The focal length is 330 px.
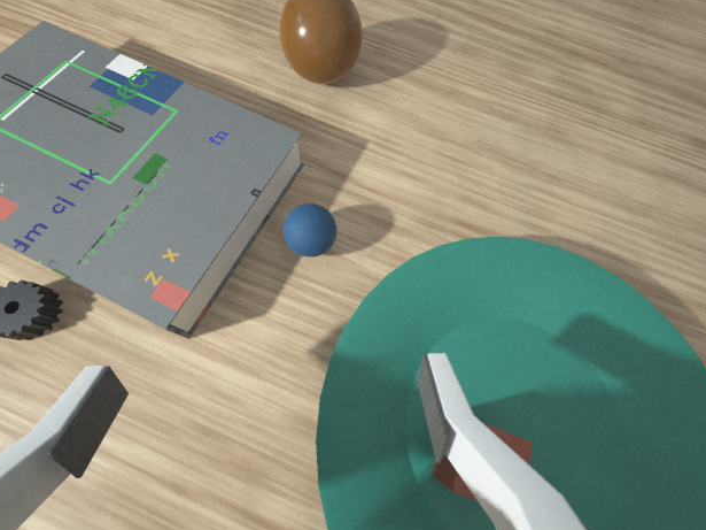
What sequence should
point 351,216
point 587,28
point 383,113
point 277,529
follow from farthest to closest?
point 587,28 > point 383,113 > point 351,216 > point 277,529

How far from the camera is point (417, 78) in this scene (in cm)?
23.7

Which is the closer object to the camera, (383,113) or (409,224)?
(409,224)

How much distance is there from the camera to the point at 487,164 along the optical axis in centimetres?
21.3

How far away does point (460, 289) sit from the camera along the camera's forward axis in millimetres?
169

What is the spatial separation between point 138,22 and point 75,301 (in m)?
0.21

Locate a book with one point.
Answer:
(125,174)

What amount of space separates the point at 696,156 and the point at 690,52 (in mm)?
114

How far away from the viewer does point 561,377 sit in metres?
0.16

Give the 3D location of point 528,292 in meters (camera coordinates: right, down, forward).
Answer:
(0.092, 0.014, 0.172)

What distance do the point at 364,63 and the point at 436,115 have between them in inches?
2.63

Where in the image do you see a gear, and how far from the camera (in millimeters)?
[21,310], 146 millimeters

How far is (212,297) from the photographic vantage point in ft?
0.55

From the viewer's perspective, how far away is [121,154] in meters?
0.16

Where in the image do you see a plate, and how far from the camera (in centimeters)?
[527,378], 16.2 centimeters

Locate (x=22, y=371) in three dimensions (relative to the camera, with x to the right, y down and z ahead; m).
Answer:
(-0.153, 0.049, 0.148)

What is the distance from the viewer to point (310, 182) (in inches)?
7.79

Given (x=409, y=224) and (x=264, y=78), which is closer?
(x=409, y=224)

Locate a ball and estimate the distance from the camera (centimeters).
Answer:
(310, 230), 15.7 centimeters

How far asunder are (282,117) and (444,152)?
10.8 cm

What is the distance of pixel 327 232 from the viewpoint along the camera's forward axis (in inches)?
6.33
